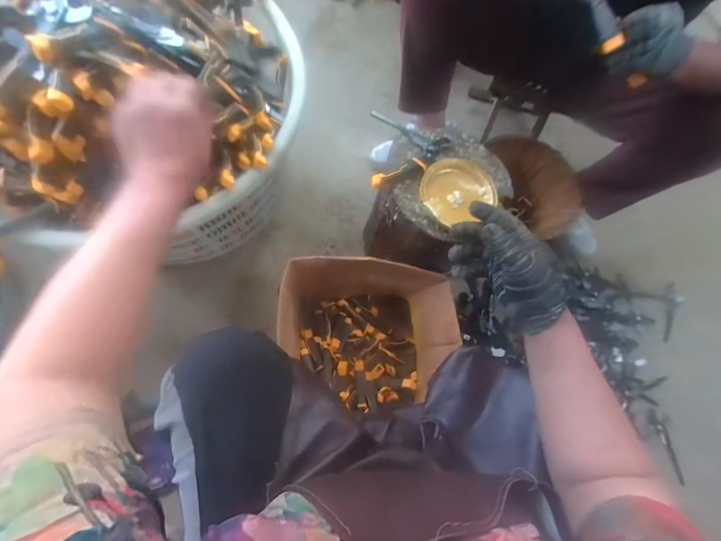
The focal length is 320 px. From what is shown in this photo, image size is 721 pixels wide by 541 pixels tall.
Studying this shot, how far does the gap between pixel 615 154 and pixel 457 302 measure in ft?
1.730

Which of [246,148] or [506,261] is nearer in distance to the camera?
[506,261]

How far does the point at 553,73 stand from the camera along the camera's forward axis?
72.8cm

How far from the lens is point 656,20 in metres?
0.436

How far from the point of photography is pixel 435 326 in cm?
63.1

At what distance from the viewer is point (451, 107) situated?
1.108m

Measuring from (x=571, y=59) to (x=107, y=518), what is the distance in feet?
3.104

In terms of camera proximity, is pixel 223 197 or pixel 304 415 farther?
pixel 223 197

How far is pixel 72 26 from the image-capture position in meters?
0.365

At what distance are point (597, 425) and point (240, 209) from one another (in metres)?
0.641

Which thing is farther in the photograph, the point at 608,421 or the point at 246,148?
the point at 246,148

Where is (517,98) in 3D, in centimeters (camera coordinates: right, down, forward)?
(41.8, -45.7, 85.9)

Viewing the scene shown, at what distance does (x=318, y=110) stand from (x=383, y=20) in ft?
1.606

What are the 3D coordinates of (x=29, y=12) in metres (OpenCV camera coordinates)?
(-0.390, -0.304, 0.380)

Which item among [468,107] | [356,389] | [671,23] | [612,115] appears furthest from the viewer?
[468,107]

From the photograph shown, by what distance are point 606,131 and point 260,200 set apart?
852mm

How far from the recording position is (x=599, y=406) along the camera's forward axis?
0.343m

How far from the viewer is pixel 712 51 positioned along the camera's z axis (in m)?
0.723

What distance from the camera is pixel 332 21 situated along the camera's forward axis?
1207 millimetres

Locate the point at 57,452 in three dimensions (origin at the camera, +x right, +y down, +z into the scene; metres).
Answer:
(-0.172, 0.103, 0.183)

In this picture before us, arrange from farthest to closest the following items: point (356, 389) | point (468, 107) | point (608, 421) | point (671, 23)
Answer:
point (468, 107) → point (356, 389) → point (671, 23) → point (608, 421)

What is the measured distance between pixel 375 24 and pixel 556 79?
2.445 feet

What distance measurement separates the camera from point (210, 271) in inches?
29.52
